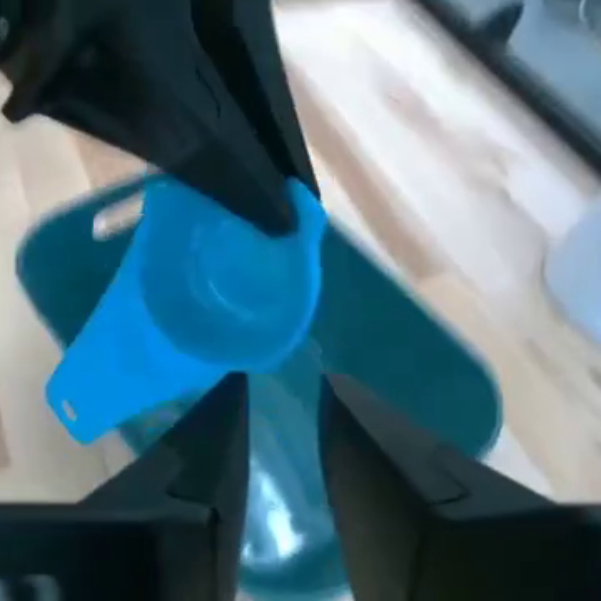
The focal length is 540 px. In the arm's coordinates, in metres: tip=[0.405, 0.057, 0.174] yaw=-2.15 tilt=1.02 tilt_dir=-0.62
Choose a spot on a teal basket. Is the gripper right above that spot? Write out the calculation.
Teal basket: pixel (378, 341)
Where the gripper would land: (230, 583)
Gap right in the picture: about 0.075 m
Gap up in the picture: about 0.108 m
Picture right, in the arm's axes = (cos(yaw), sin(yaw)) = (cos(-2.15), sin(-2.15)) = (-0.547, -0.837)
Picture up, in the arm's axes = (-sin(yaw), cos(yaw)) = (0.837, -0.547)
Move = gap right * picture right + gap up * picture up = 0.075 * (-0.547, -0.837) + 0.108 * (0.837, -0.547) = (0.049, -0.122) m
Goal = tip + move = (0.405, 0.057) + (0.049, -0.122) = (0.454, -0.065) m
Length of the move = sqrt(0.049^2 + (-0.122)^2) = 0.131 m
Lined up (within 0.02 m)? 0.131 >= 0.02, so no
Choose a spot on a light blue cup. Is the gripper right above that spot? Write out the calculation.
Light blue cup: pixel (206, 308)
Where the gripper would land: (230, 583)
Gap right in the picture: about -0.017 m
Gap up in the picture: about 0.048 m
Picture right, in the arm's axes = (cos(yaw), sin(yaw)) = (cos(-2.15), sin(-2.15)) = (-0.547, -0.837)
Picture up, in the arm's axes = (-sin(yaw), cos(yaw)) = (0.837, -0.547)
Move = gap right * picture right + gap up * picture up = -0.017 * (-0.547, -0.837) + 0.048 * (0.837, -0.547) = (0.049, -0.012) m
Goal = tip + move = (0.405, 0.057) + (0.049, -0.012) = (0.454, 0.045) m
Length of the move = sqrt(0.049^2 + (-0.012)^2) = 0.050 m
Lined up (within 0.02 m)? 0.050 >= 0.02, so no
